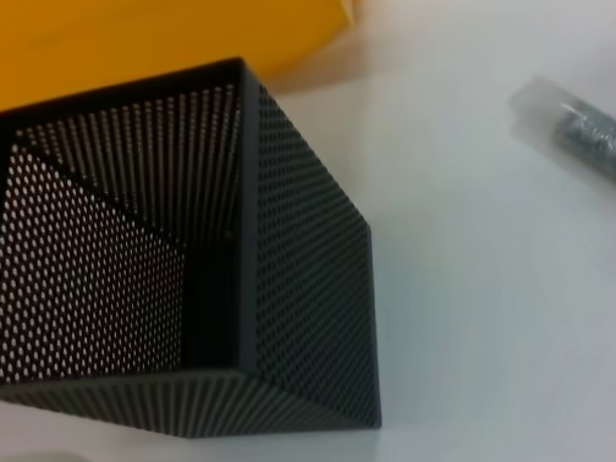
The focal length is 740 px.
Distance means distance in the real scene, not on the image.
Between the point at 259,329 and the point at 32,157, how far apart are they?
9.1 centimetres

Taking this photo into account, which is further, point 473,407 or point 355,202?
point 355,202

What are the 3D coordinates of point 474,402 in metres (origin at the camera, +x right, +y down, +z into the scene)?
(0.052, 0.054, 0.234)

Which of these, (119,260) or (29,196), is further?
(119,260)

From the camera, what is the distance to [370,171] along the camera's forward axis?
10.85 inches

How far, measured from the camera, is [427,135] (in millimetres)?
273

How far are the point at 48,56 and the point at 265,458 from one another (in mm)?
164

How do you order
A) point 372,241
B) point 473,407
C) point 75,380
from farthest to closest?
point 372,241
point 473,407
point 75,380

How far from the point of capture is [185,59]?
282mm

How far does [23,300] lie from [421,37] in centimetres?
17.8

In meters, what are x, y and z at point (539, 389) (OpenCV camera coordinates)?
(0.070, 0.048, 0.229)

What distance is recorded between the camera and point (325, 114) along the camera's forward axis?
291 mm

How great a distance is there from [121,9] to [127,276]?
9.0cm

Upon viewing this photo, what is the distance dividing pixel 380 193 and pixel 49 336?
128mm

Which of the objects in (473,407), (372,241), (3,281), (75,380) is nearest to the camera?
(75,380)

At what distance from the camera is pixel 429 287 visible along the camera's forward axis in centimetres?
25.2

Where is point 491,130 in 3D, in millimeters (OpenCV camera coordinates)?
(64, -35, 265)

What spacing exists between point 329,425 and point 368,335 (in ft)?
0.105

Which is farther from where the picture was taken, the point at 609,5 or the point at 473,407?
the point at 609,5

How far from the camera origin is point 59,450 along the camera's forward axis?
0.913 feet

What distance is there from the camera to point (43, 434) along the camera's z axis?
11.13 inches

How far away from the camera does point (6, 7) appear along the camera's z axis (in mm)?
246

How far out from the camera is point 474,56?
0.912 ft
